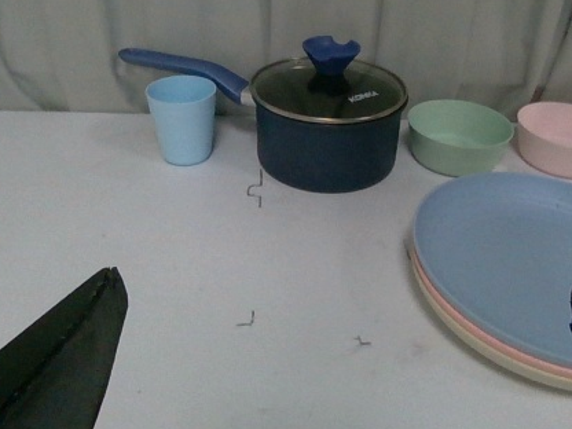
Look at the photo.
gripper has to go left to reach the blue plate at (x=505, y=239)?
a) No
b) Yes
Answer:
a
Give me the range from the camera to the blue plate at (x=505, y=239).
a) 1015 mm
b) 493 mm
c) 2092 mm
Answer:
b
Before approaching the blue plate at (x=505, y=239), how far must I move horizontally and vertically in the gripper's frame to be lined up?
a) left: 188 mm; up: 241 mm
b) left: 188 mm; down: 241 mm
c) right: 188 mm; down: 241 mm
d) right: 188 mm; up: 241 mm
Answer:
c
